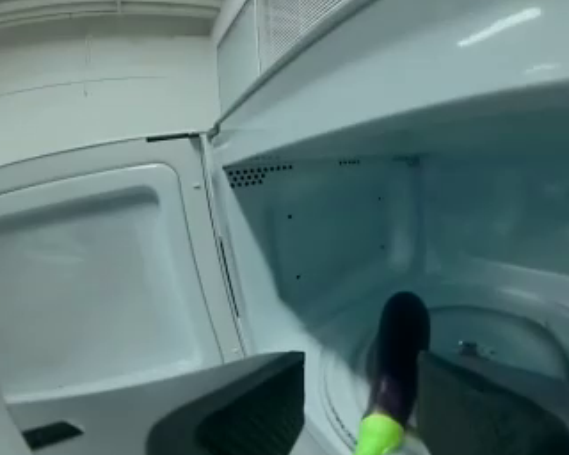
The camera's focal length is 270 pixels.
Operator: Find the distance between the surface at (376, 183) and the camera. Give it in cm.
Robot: 30.8cm
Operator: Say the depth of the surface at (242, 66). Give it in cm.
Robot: 201.7cm
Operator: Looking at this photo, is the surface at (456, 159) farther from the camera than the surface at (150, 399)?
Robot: yep
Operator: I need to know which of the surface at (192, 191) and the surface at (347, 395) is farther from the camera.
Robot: the surface at (192, 191)
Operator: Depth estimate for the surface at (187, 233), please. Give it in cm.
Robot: 22.3cm
